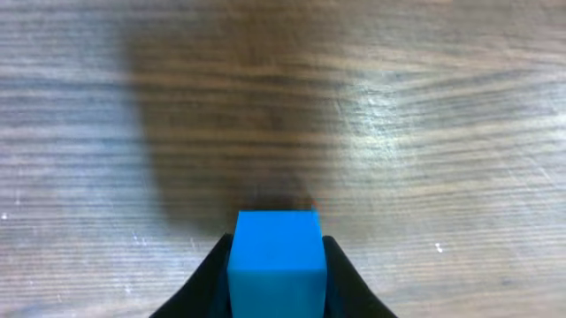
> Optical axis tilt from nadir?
28 degrees
